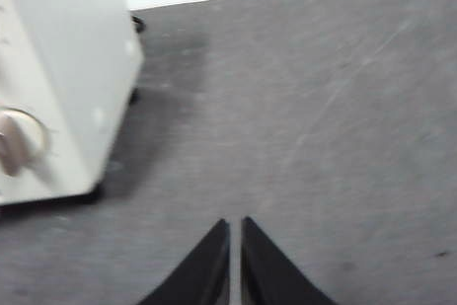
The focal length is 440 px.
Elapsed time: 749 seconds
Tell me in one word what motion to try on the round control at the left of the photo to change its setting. Twist
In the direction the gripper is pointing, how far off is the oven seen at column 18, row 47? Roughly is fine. 132mm
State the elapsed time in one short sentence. The elapsed time is 749 seconds.
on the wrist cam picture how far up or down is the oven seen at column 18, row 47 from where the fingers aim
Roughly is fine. up 25mm
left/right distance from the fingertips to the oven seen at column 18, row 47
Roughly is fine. left 114mm
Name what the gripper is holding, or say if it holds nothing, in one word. Nothing
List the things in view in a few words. White appliance with a knob, grey surface, dark gripper fingers
